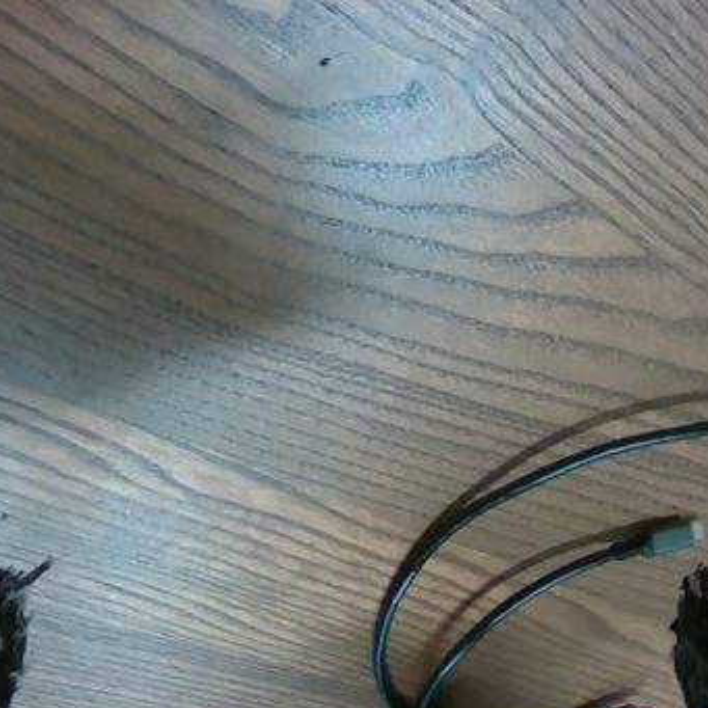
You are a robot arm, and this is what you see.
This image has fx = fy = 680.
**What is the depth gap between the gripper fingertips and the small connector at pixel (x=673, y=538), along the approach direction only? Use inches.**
5.8

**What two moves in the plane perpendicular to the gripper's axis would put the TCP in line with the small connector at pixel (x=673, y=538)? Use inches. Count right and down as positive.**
[+5.0, +4.3]

